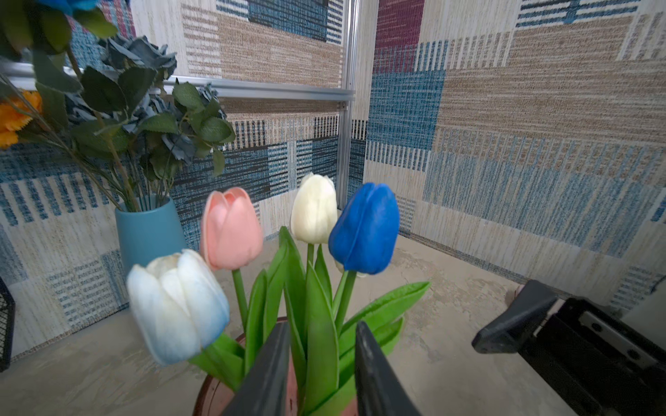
### Given the spot at 199,30 and the blue tulip at 363,229, return the one farther from the camera.
The spot at 199,30.

### Find the distance between the spot at 148,37 and the spot at 238,219.
Roughly 18.1 in.

### i need the depth for the spot at 143,393
Roughly 12.7 in.

### What's the depth to the spot at 92,54?
Roughly 13.9 in.

### Is the spot at 319,337 nearer to the point the photo was taken from than the spot at 148,37? (yes/no)
Yes.

### Please determine whether the spot at 238,219 is closer to the camera than the spot at 262,56. (yes/no)
Yes.

### Work out how far the blue tulip at 363,229 is from the spot at 319,337.
Roughly 2.4 in.

### The spot at 92,54 and the spot at 199,30: distance?
Roughly 6.9 in.

